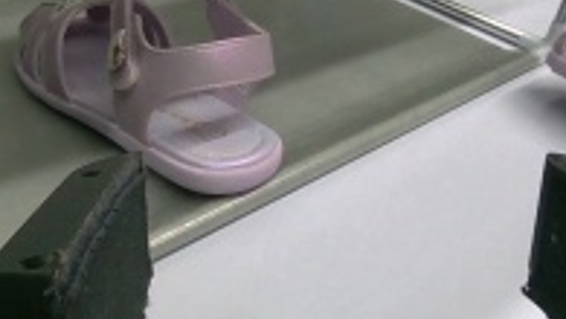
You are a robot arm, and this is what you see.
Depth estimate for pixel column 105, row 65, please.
315 mm
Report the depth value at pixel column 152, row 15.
320 mm
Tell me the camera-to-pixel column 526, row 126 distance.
353 mm
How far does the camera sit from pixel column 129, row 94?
253 mm
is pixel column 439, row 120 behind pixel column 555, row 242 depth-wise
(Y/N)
Y
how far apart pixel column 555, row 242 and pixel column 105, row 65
261 mm
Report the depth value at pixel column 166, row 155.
254 mm
